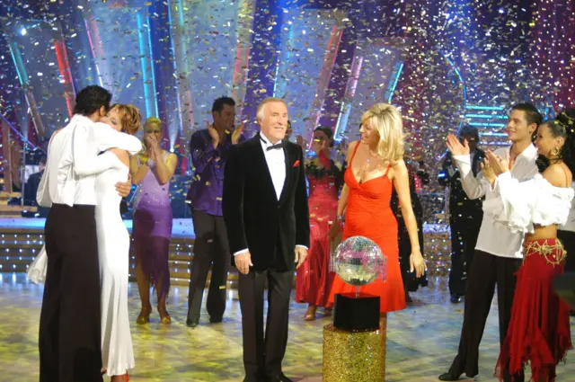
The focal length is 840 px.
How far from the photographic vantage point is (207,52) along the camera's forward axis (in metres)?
12.2

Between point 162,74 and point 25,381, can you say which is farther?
point 162,74

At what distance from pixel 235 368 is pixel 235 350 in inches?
20.3

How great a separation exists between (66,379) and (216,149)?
2987 millimetres

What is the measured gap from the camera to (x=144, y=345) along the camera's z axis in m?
5.83

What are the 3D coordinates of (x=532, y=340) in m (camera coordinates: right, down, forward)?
(1.29, 0.79, 4.43)

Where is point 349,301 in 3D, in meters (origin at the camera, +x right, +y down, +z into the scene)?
(0.31, 0.55, 4.18)

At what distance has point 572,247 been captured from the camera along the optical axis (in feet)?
22.7

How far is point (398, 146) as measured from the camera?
479cm

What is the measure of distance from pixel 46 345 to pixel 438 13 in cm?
1017

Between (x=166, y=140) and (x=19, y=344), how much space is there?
24.6ft

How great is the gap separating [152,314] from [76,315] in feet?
10.0

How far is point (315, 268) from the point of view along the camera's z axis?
7230 millimetres

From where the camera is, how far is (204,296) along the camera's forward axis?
8.04 meters

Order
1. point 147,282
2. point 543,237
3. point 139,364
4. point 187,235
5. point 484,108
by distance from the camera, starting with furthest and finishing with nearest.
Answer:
point 484,108, point 187,235, point 147,282, point 139,364, point 543,237

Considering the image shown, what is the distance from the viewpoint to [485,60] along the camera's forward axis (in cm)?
1270

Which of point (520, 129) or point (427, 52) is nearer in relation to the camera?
point (520, 129)

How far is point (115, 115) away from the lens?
4.78 metres

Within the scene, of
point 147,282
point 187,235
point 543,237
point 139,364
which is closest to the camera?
point 543,237

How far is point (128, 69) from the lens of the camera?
12.9m

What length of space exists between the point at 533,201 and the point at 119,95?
9.64 m

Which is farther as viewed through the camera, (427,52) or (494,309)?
(427,52)

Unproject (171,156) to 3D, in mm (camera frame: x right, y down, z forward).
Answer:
(-920, -270, 6629)
